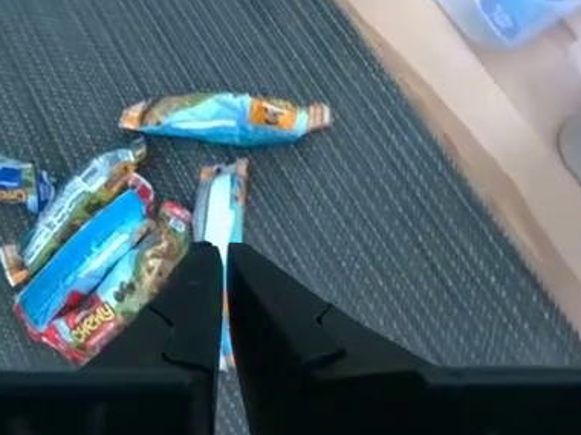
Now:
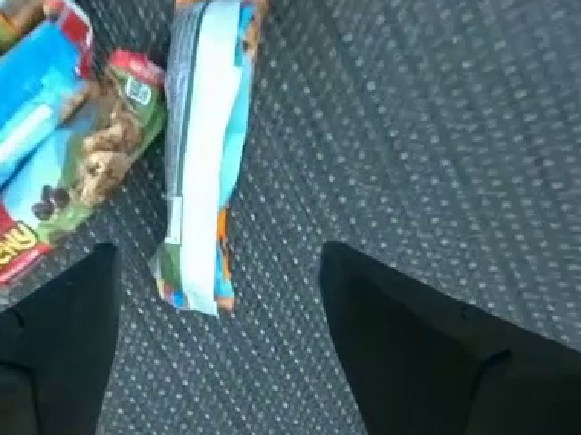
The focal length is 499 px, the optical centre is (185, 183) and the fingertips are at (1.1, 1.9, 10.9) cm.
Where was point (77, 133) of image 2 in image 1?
[142, 249]
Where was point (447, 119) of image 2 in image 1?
[366, 240]
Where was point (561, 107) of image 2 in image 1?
[438, 230]
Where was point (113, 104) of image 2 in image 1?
[163, 231]
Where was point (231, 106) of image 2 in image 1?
[230, 231]
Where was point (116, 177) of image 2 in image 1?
[164, 275]
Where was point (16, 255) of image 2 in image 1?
[100, 325]
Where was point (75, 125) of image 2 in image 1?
[141, 246]
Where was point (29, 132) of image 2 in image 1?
[115, 248]
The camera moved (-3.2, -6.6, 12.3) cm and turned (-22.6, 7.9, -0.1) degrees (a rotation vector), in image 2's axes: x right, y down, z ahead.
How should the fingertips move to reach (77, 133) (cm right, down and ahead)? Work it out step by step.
Match in image 1: (142, 249)
Lens distortion: small
Without the rotation = (142, 249) rotated by (22.6, -7.9, 0.1) degrees = (68, 47)
Parallax in y = 47 - 133 = -86 px
Pixels from centre = 47 - 183 = -136 px
Depth = (focal length · move down - pixels from centre · move ahead) / parallax = (499 · (-6.6) - (-136) · 12.3) / (-86) = (-3293.4 - (-1672.8)) / (-86) = -1620.6 / (-86) = 18.8 cm
Right of the camera = (x - centre x) · depth / focal length = (77 - 185) · 18.8 / 499 = -4.1 cm
Down from the camera = (y - centre y) · depth / focal length = (133 - 183) · 18.8 / 499 = -1.9 cm
From the fingertips = (right, down, depth) - fingertips = (-4.1, -1.9, 18.8) - (1.1, 1.9, 10.9) = (-5.2, -3.8, 7.9) cm
Is that point where the fingertips would close? no
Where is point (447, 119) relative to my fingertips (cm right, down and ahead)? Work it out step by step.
Match in image 1: (366, 240)
Lens distortion: small
Without the rotation = (366, 240) rotated by (22.6, -7.9, 0.1) degrees = (295, 41)
Parallax in x = 295 - 447 = -152 px
Pixels from centre = 295 - 185 = 110 px
Depth = (focal length · move right - pixels from centre · move ahead) / parallax = (499 · (-3.2) - 110 · 12.3) / (-152) = (-1596.8 - 1353) / (-152) = -2949.8 / (-152) = 19.4 cm
Right of the camera = (x - centre x) · depth / focal length = (447 - 185) · 19.4 / 499 = 10.2 cm
Down from the camera = (y - centre y) · depth / focal length = (119 - 183) · 19.4 / 499 = -2.5 cm
From the fingertips = (right, down, depth) - fingertips = (10.2, -2.5, 19.4) - (1.1, 1.9, 10.9) = (9.1, -4.4, 8.5) cm
Is that point where the fingertips would close? no
